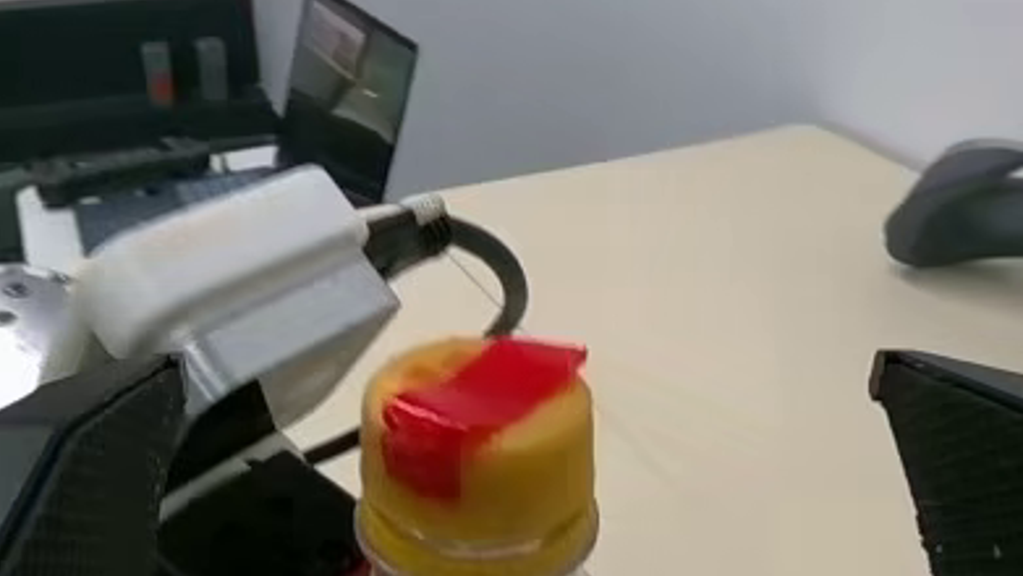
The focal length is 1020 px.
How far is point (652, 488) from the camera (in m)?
0.46
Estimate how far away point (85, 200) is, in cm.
104.8
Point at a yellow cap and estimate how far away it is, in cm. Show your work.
Position in the image: (477, 509)
Opposite edges: (362, 467), (592, 467)
Span in pixels = 592 − 362 = 230 px
True span ≈ 2.9 cm
Depth = focal length × true span / span in pixels = 1020 × 2.9 / 230 = 12.9 cm
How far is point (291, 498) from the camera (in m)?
0.18
